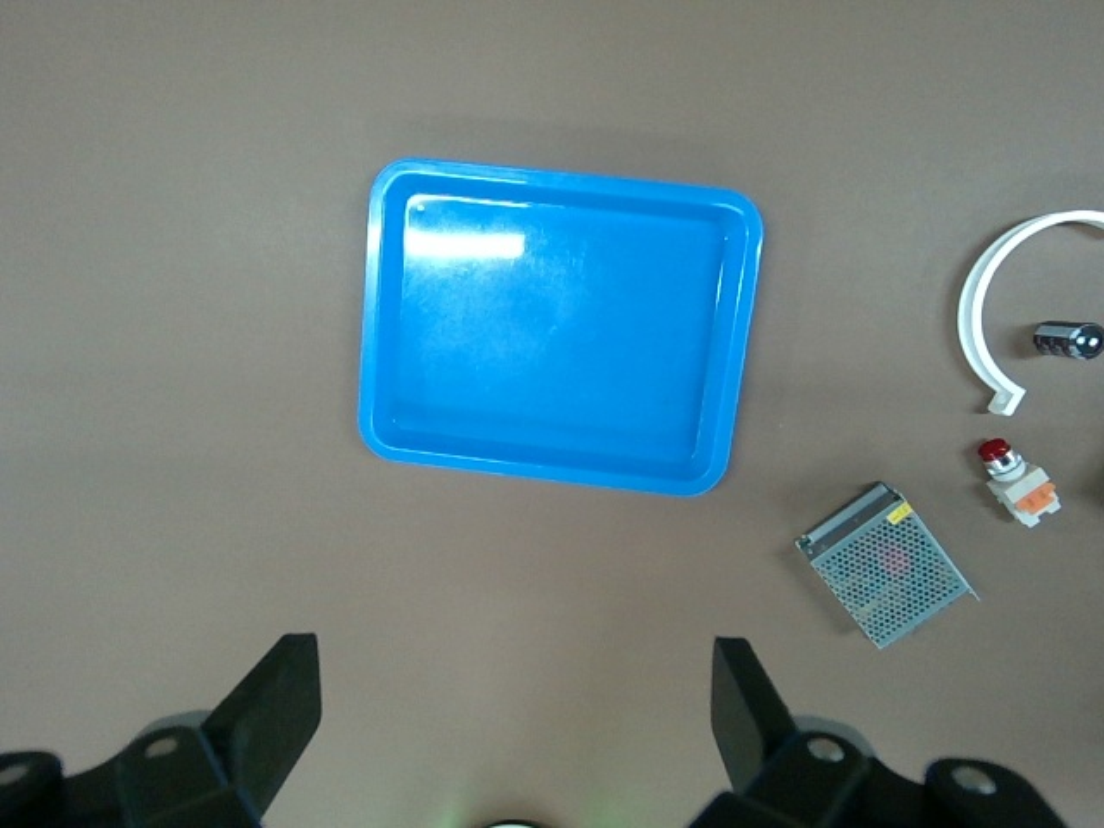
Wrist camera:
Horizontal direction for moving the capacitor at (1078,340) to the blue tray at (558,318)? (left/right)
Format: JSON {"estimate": "left"}
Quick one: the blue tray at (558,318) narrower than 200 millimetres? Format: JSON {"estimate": false}
